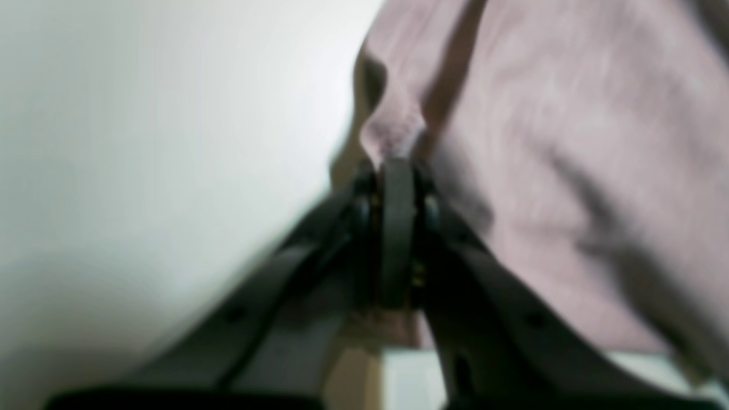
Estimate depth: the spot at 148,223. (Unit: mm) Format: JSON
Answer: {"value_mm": 112}
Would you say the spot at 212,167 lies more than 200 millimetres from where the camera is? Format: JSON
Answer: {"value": false}
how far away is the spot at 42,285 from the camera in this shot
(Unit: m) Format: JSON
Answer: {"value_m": 0.106}
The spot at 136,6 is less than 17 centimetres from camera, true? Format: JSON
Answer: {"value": true}
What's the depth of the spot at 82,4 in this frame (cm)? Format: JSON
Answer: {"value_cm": 10.9}
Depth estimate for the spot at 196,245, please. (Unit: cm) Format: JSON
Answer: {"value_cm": 11.5}
